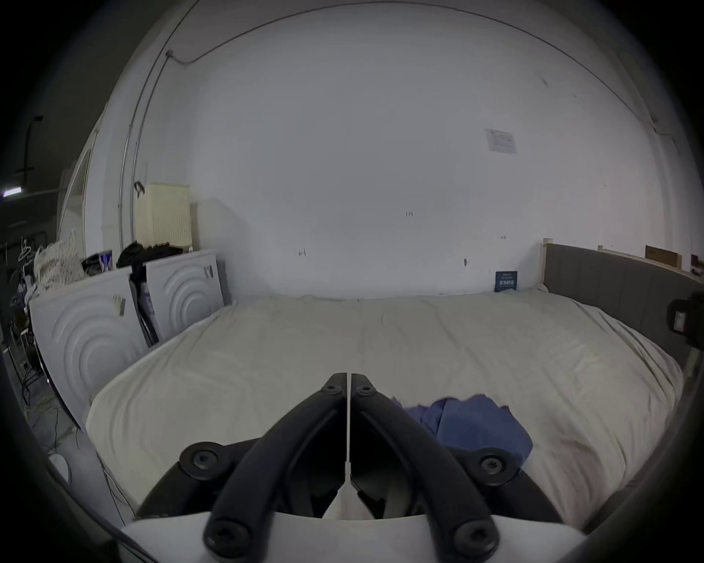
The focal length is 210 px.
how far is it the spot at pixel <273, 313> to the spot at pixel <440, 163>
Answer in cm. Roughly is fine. 122 centimetres
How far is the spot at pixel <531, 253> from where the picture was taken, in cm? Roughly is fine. 104 centimetres
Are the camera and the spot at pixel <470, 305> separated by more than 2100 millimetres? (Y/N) N
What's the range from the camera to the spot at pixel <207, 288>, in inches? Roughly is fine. 44 inches
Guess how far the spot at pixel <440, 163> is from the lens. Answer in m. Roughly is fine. 1.02 metres
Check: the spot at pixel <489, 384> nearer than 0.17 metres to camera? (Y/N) N
